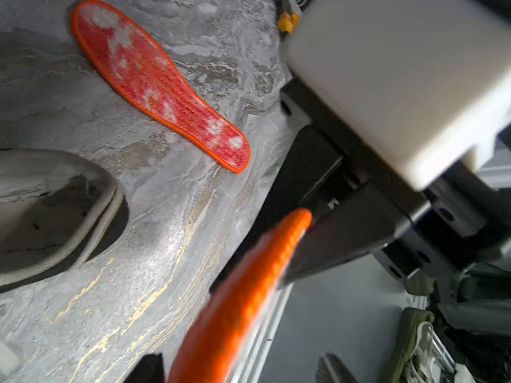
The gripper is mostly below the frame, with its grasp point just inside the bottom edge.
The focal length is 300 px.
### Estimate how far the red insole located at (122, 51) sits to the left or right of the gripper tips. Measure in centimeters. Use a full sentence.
Seen from the wrist camera, the red insole located at (122, 51) is offset from the fingertips by 12.2 centimeters left.

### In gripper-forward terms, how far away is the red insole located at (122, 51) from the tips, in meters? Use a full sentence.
The red insole located at (122, 51) lies ahead of the gripper tips, along the gripper axis, by 0.276 meters.

